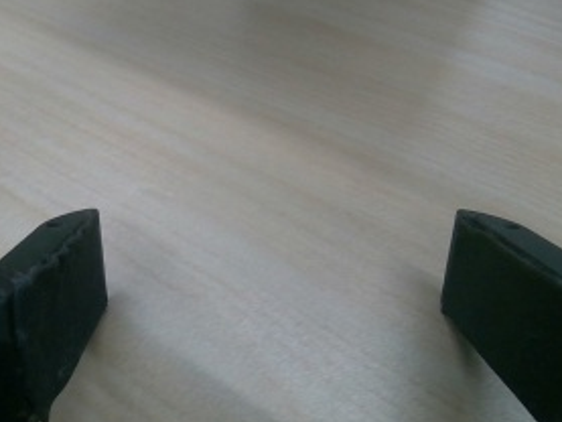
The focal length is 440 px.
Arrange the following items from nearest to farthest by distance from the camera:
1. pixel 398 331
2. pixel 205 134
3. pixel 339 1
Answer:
1. pixel 398 331
2. pixel 205 134
3. pixel 339 1

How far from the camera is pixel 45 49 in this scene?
15.0 centimetres

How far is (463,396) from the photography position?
0.325ft

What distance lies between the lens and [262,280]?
109 millimetres

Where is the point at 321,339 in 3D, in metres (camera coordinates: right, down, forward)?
(0.009, 0.029, 0.103)

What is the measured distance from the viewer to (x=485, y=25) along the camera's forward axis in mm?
175

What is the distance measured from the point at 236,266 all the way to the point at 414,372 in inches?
1.84

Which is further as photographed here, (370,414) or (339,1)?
(339,1)

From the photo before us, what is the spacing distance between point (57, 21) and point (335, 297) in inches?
5.74

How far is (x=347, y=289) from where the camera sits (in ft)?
0.361

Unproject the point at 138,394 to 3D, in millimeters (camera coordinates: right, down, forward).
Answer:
(-31, 39, 92)

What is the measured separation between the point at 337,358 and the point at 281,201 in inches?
1.70

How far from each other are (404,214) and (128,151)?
81mm

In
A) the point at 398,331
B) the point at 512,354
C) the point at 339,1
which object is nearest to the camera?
the point at 512,354

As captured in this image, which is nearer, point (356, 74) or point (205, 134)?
point (205, 134)

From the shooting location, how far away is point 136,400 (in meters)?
0.091

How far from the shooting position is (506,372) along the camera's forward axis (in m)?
0.080

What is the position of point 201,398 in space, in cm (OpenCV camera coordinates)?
(-1.7, 4.0, 9.3)

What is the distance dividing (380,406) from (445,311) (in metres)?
0.027

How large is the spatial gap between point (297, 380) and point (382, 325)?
2.4cm

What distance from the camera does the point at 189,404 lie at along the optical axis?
92 millimetres

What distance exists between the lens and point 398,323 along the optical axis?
0.107 m

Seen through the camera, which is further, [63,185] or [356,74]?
[356,74]
